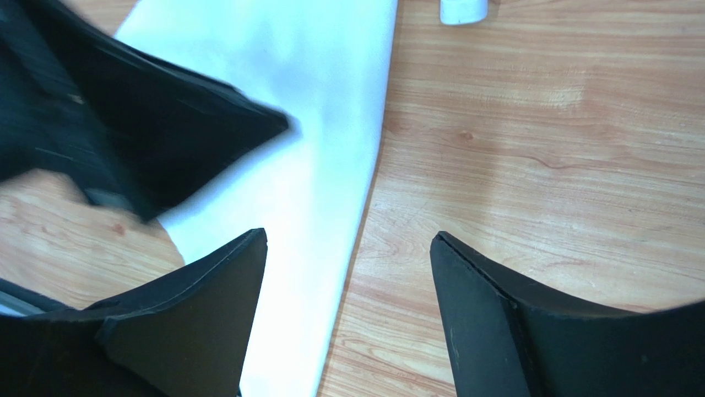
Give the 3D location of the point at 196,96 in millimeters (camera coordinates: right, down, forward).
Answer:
(-63, -42, 148)

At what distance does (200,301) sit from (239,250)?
33mm

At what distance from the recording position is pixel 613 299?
0.235m

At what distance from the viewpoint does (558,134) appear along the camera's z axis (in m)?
0.236

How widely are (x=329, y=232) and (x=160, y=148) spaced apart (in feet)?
0.572

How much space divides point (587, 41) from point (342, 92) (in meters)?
0.169

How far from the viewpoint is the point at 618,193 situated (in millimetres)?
227

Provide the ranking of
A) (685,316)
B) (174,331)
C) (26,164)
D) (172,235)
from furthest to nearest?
1. (172,235)
2. (26,164)
3. (174,331)
4. (685,316)

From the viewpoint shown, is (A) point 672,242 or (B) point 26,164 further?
(A) point 672,242

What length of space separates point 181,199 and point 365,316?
0.648 feet

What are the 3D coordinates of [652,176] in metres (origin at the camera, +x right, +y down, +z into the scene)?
(0.191, -0.013, 0.220)

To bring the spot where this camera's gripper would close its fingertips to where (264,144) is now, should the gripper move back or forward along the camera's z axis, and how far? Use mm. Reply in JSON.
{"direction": "forward", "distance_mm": 26}

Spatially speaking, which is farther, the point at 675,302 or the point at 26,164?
the point at 675,302

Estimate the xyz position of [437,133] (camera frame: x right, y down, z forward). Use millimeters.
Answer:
(66, -47, 263)

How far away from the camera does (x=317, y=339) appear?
0.315m

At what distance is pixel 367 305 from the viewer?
0.975ft

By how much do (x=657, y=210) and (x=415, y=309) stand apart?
0.174 metres

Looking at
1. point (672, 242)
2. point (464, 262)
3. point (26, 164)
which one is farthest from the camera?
point (672, 242)

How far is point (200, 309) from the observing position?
8.8 centimetres

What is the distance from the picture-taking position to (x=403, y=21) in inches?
10.33

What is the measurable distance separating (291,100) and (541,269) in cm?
23.3

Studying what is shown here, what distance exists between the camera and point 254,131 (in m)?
0.170

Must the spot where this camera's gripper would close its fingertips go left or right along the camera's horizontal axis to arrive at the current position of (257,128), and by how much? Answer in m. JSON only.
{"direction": "left", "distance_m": 0.043}

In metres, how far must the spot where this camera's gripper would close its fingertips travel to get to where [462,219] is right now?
0.142

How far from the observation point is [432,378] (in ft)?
0.933

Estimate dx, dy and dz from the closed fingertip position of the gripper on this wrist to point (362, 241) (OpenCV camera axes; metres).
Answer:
(0.012, 0.019, 0.143)
